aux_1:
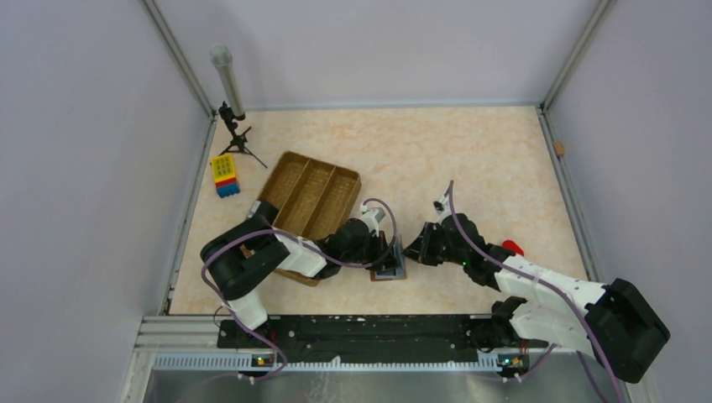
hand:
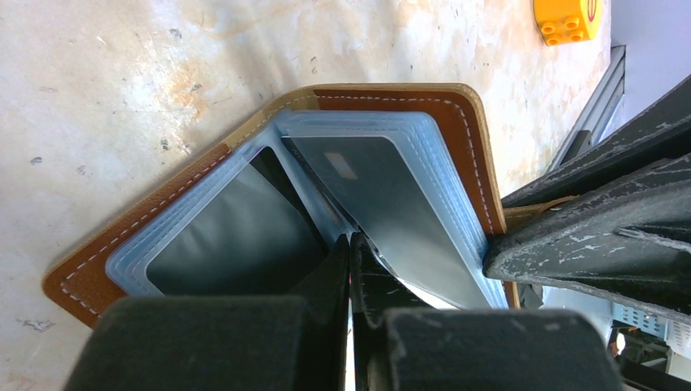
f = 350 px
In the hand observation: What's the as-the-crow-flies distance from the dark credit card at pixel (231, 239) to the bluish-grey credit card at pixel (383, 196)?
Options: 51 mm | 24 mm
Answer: 51 mm
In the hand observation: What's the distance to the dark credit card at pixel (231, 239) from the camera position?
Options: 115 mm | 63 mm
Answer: 115 mm
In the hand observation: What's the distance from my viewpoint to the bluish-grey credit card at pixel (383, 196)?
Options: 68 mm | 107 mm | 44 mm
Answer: 107 mm
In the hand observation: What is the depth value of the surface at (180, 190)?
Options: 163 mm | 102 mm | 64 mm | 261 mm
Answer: 102 mm
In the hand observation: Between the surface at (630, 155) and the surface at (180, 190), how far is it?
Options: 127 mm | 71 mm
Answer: 127 mm
